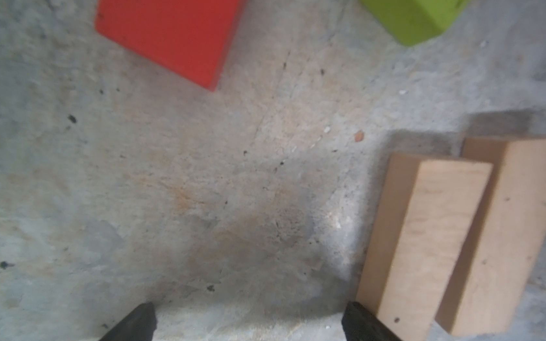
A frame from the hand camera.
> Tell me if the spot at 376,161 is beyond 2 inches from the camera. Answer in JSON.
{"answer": true}
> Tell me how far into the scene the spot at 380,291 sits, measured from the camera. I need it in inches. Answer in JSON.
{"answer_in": 3.4}
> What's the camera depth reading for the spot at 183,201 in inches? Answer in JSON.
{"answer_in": 3.1}
